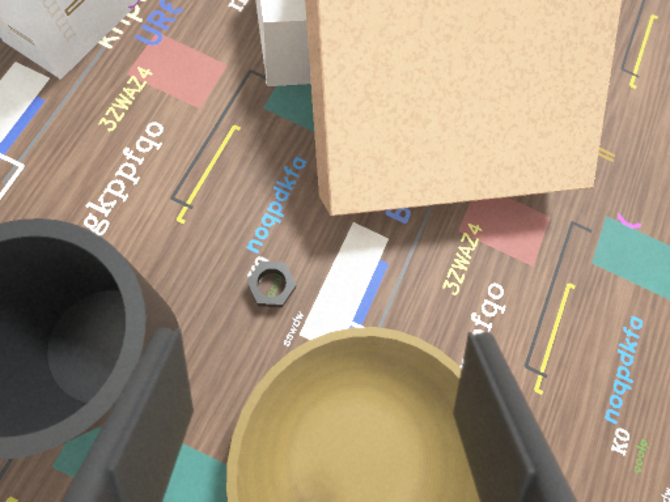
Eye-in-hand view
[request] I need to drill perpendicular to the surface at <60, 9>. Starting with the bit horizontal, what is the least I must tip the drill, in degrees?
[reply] 0 deg
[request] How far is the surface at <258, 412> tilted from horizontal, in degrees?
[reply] 67 deg
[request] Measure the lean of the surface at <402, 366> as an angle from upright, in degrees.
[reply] 36 deg
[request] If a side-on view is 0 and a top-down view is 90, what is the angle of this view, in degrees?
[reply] 74 deg
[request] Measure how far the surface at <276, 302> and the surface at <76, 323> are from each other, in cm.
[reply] 7.1 cm
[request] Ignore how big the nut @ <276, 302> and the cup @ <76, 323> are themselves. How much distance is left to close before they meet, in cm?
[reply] 2.8 cm
